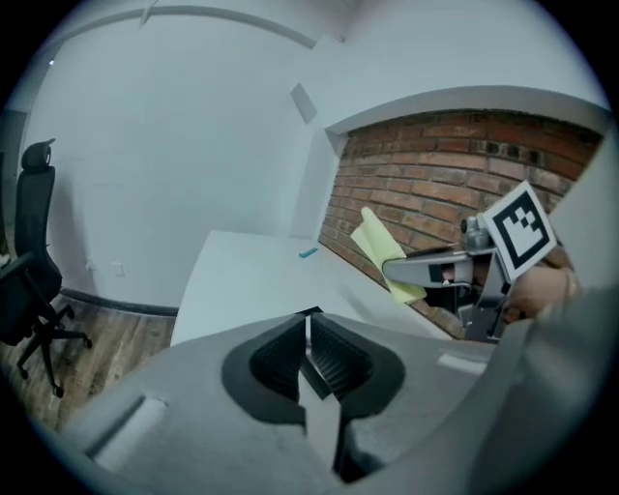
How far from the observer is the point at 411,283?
5.77 inches

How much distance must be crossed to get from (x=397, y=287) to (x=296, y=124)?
0.996 meters

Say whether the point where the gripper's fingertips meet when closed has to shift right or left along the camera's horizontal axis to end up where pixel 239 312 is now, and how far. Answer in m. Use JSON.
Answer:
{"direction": "left", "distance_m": 0.138}

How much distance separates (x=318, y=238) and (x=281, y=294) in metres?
0.617

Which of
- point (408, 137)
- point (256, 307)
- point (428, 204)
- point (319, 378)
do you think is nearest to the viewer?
point (319, 378)

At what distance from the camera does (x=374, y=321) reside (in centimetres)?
31.4

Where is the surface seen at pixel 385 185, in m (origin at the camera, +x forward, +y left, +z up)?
(0.543, -0.317, 0.248)

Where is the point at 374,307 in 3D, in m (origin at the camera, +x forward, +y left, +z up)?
(0.369, -0.183, -0.178)

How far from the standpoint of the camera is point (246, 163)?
2.300 feet

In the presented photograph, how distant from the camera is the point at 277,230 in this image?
88.4 cm

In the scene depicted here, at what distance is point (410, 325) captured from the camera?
318 millimetres

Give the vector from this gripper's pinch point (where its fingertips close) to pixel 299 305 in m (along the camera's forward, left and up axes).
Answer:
(0.199, 0.030, -0.084)

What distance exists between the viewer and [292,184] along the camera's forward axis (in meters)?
0.842

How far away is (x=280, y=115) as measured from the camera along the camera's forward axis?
68.3cm

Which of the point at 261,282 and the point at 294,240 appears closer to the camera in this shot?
the point at 261,282

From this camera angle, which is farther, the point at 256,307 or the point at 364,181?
the point at 364,181

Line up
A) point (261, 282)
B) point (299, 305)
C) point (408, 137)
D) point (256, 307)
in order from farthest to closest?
point (408, 137)
point (261, 282)
point (299, 305)
point (256, 307)

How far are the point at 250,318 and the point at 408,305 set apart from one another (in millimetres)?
475

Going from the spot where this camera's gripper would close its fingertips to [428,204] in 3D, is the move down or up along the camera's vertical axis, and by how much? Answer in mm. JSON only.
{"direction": "up", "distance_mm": 186}

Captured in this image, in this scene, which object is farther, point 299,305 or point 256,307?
point 299,305

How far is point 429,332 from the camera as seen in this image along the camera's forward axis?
0.295m

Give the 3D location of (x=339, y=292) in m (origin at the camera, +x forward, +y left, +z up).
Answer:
(0.409, -0.089, -0.140)

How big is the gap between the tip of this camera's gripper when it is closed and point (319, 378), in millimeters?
136

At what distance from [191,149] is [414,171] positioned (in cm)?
103.3

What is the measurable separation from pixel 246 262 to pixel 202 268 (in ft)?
0.423

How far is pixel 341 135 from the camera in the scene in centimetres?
75.8

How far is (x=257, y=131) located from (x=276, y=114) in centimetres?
16.2
